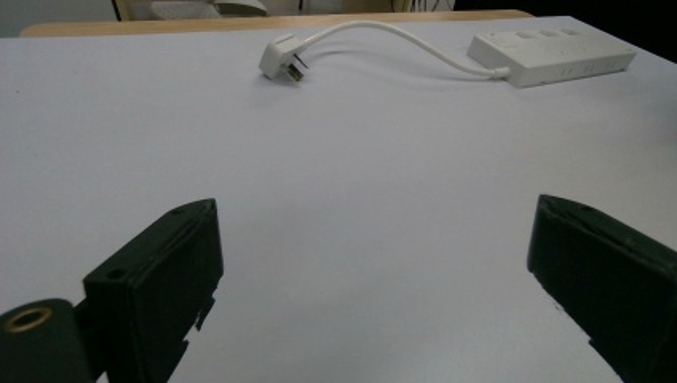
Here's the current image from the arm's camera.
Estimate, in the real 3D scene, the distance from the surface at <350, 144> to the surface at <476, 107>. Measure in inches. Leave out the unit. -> 5.8
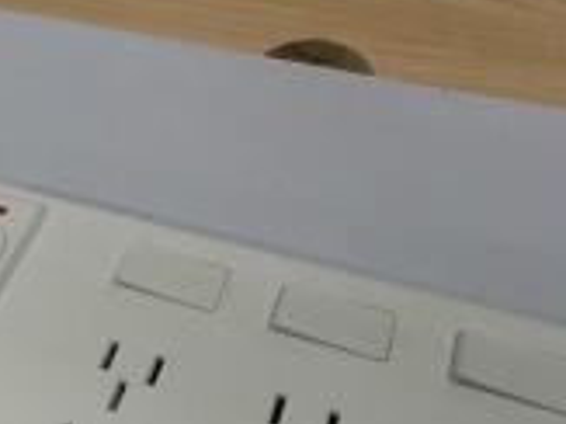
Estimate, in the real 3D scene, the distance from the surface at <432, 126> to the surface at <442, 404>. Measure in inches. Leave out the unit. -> 4.6
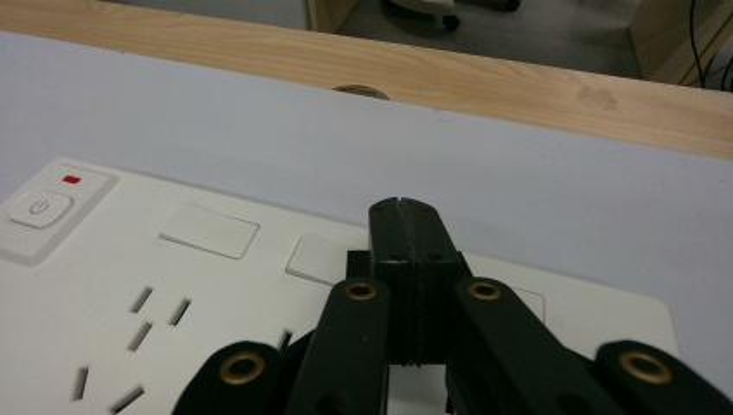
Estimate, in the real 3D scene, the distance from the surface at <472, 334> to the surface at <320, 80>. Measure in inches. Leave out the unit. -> 9.1
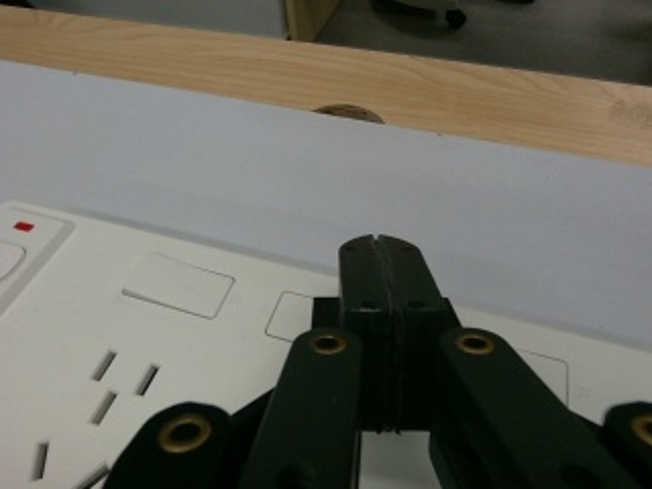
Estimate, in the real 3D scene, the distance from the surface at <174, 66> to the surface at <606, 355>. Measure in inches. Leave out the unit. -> 11.4
